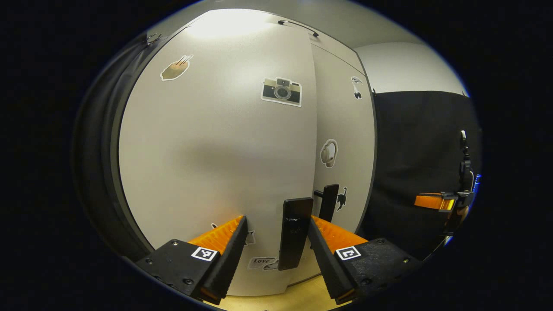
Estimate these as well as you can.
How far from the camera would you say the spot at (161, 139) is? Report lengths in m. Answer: 0.089 metres.
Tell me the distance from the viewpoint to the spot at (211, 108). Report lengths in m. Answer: I'd say 0.103 metres.
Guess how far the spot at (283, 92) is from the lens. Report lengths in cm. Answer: Its depth is about 12.4 centimetres.
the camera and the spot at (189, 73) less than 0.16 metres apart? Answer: yes
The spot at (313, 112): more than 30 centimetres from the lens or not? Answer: no
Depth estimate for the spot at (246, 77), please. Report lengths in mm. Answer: Looks like 111 millimetres.
